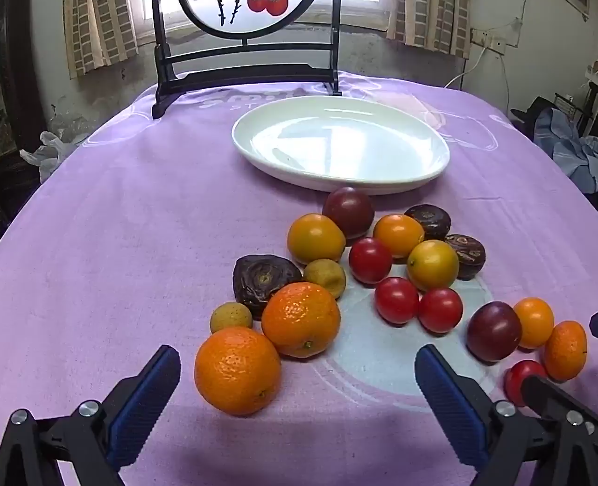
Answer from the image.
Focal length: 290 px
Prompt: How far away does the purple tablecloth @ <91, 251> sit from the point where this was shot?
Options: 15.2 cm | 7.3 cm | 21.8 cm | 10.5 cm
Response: 21.8 cm

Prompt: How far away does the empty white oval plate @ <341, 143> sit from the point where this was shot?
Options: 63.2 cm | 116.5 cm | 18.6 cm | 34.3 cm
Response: 34.3 cm

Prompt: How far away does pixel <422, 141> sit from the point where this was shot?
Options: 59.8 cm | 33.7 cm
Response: 33.7 cm

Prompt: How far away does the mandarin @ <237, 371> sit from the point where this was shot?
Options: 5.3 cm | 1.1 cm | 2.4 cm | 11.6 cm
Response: 11.6 cm

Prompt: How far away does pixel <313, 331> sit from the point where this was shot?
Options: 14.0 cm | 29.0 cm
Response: 14.0 cm

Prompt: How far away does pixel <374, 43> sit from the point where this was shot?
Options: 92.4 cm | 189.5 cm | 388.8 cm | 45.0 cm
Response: 92.4 cm

